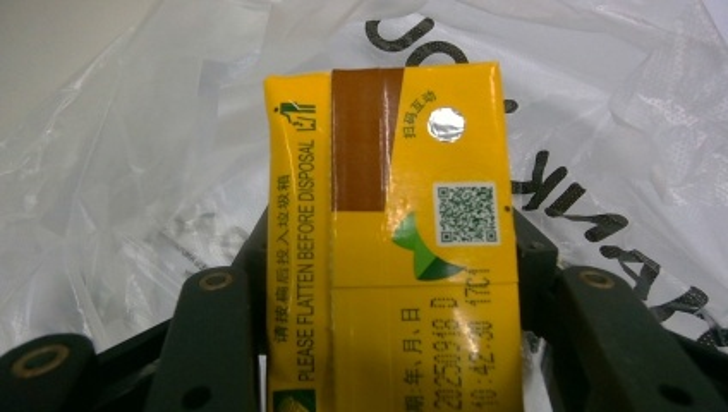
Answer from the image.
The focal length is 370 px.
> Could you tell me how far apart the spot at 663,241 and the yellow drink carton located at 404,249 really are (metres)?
0.162 metres or so.
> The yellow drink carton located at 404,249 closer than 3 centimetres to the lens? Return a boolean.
False
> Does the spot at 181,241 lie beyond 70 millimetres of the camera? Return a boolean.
True
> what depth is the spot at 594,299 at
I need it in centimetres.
6.6 centimetres.
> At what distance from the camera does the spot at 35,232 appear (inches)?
Estimated at 4.9 inches.
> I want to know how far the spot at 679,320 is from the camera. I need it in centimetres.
Maybe 15.1 centimetres.
